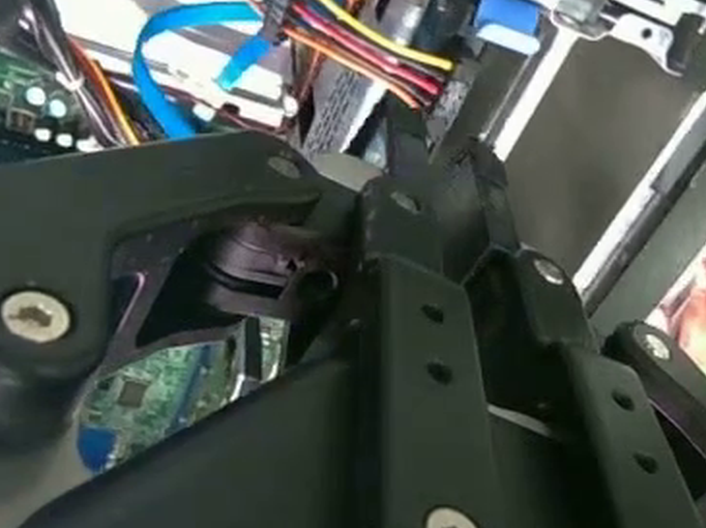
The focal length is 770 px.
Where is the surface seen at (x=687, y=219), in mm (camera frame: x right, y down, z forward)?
(95, -13, 213)

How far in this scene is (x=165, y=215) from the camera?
0.090 meters

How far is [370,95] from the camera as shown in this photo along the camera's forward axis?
210 millimetres

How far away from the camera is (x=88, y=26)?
338 mm

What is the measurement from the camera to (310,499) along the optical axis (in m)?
0.071

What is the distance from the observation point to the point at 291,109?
0.284 metres

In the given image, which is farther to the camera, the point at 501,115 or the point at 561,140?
the point at 561,140

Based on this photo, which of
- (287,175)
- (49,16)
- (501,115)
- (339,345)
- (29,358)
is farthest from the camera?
(49,16)

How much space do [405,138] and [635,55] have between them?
15.2 cm

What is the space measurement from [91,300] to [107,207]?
16 millimetres

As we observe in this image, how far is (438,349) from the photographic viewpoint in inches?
3.35

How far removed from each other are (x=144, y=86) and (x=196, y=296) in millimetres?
104

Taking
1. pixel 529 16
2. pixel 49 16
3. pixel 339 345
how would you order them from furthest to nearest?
1. pixel 49 16
2. pixel 529 16
3. pixel 339 345

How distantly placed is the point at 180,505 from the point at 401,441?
0.020 metres

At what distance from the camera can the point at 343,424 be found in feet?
0.263

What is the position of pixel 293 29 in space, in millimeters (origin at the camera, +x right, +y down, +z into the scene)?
(-16, -61, 197)

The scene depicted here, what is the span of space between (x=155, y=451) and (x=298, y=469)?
0.013m

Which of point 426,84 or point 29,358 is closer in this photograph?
point 29,358

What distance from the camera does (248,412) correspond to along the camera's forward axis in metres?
0.076

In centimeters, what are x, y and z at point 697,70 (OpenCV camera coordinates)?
(8.8, -4.9, 18.9)

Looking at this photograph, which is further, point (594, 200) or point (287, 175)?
point (594, 200)

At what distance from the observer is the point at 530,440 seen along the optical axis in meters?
0.091

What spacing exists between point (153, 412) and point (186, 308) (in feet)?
1.256
